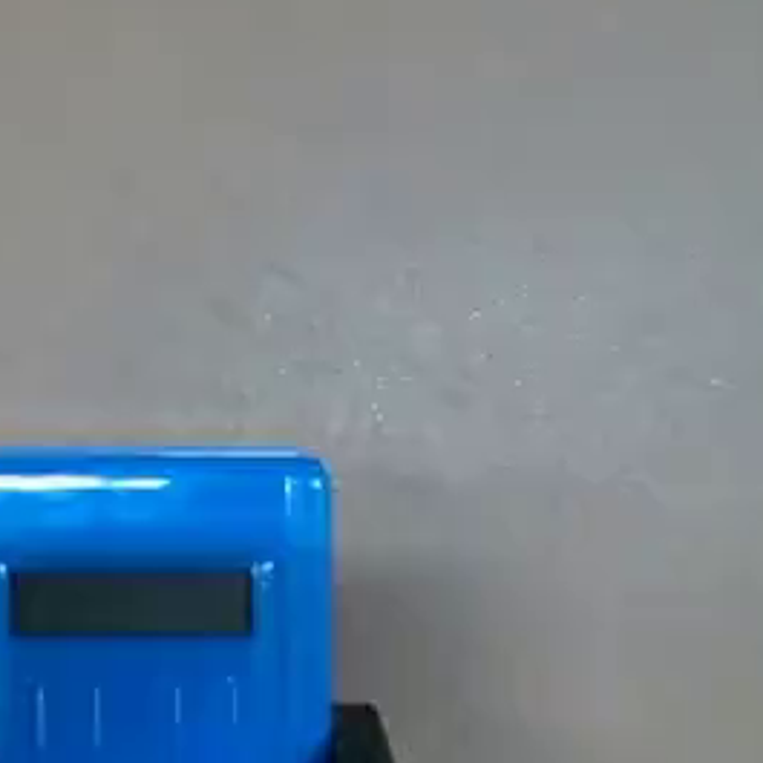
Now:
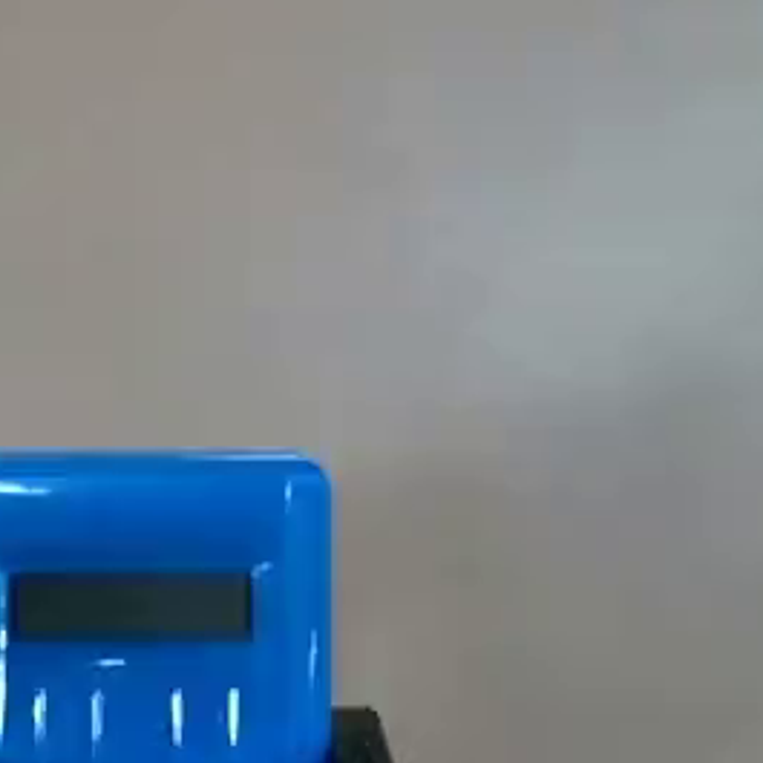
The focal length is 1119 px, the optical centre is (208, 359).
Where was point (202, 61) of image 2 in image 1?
out of view
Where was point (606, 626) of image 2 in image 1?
out of view
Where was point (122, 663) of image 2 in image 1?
moved
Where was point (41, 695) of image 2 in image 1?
moved
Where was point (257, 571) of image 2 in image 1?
moved
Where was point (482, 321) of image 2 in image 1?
out of view
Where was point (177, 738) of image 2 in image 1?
moved
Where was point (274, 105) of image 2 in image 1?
out of view
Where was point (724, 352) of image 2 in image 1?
out of view
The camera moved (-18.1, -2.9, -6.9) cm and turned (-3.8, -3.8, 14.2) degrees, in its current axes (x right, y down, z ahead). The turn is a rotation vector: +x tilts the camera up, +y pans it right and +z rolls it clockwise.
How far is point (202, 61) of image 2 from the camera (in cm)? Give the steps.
Match in image 1: out of view, so can't triangulate
Estimated depth: about 27.5 cm
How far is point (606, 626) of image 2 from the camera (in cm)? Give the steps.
Match in image 1: out of view, so can't triangulate
Estimated depth: about 25.6 cm
